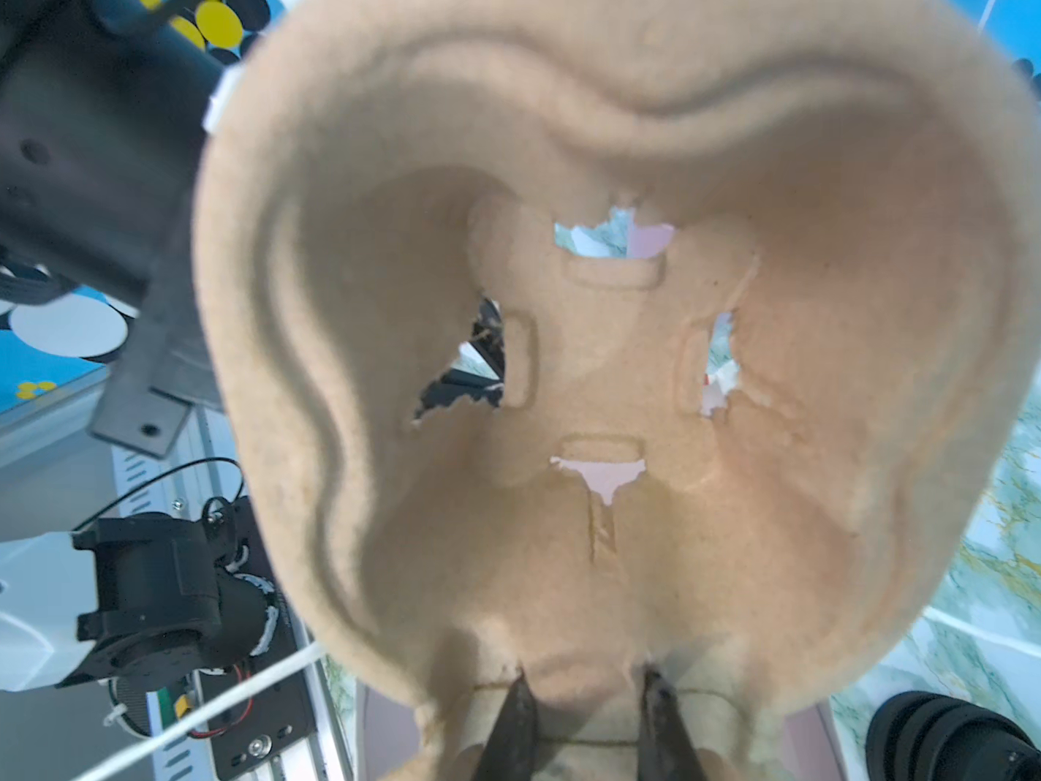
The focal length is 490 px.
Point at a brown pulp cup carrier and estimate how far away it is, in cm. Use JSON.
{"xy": [596, 339], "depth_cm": 10.6}
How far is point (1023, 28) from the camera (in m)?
0.420
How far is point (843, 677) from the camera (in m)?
0.083
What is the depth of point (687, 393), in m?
0.109
